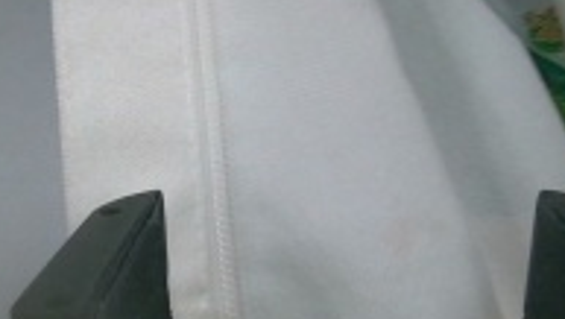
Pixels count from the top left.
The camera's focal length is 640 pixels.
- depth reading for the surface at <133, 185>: 13.4 centimetres
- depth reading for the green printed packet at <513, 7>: 19.9 centimetres
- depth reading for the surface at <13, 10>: 26.2 centimetres
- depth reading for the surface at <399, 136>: 15.9 centimetres
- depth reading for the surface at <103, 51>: 16.3 centimetres
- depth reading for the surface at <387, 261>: 14.4 centimetres
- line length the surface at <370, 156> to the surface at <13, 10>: 17.8 centimetres
